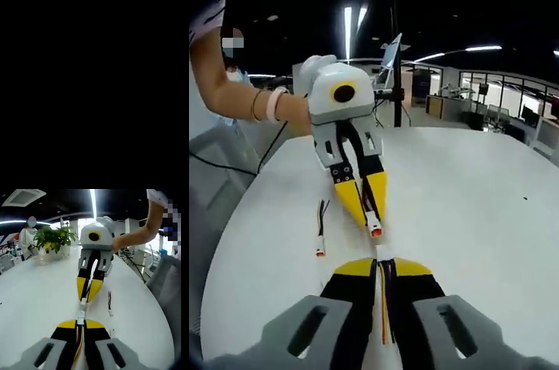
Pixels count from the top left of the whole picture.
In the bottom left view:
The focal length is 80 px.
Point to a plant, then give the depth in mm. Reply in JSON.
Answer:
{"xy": [52, 238], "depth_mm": 494}

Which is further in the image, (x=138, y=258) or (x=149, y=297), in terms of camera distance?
(x=138, y=258)

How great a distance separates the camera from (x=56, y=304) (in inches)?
7.92

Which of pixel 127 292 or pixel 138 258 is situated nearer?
pixel 127 292

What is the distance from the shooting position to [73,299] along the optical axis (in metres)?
0.223

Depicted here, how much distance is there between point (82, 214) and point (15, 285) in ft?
17.033

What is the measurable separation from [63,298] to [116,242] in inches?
9.57

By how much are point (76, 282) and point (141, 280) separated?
307 millimetres

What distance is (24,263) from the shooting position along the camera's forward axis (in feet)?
2.225

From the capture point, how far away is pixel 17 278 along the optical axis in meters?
0.345

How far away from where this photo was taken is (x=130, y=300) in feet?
0.708

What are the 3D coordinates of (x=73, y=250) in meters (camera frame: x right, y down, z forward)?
(-0.242, -0.406, 1.056)

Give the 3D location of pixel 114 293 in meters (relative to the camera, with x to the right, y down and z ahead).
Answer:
(0.079, 0.045, 0.248)

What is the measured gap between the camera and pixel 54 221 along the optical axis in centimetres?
398.3

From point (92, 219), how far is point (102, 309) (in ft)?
17.899

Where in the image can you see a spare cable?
(109,302)

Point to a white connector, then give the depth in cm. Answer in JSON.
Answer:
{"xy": [80, 320], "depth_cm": 11.0}

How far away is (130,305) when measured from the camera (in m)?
0.200

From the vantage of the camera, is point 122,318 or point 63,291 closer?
point 122,318

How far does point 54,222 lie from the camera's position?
4.026m

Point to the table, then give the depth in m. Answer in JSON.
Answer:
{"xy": [18, 309], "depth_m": 0.154}
